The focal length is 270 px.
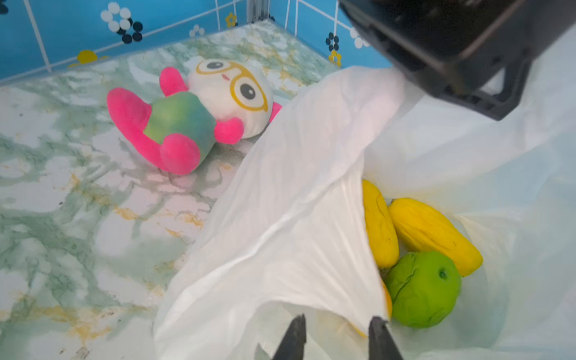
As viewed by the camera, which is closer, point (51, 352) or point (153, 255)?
point (51, 352)

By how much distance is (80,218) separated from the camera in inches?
13.11

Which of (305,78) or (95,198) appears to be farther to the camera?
(305,78)

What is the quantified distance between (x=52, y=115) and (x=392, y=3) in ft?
1.536

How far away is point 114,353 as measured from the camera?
10.38 inches

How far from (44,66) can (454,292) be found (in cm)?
67.4

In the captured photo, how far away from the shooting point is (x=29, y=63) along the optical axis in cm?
50.5

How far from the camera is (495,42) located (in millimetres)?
58

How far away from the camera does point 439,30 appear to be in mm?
69

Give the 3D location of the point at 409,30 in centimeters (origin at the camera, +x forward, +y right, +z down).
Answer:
(7.8, 3.7, -4.3)

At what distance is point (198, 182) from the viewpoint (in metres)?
0.373

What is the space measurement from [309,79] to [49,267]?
446mm

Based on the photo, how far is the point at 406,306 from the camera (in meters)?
0.256

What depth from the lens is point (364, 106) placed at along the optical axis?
12.1 cm

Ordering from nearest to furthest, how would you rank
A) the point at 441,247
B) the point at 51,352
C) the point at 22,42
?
the point at 51,352 < the point at 441,247 < the point at 22,42

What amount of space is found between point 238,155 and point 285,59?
0.893 feet

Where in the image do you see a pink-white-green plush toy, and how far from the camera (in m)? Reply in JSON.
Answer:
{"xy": [199, 115], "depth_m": 0.355}

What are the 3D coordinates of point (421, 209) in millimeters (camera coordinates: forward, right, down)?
(317, 167, 34)
